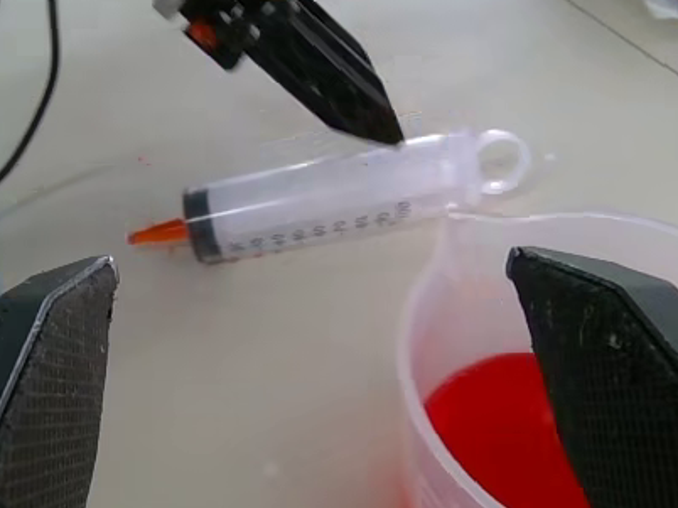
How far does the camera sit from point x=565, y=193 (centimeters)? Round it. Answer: 34cm
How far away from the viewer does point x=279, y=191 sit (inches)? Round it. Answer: 12in
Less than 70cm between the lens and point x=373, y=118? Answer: yes
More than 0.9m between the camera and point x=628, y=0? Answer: no
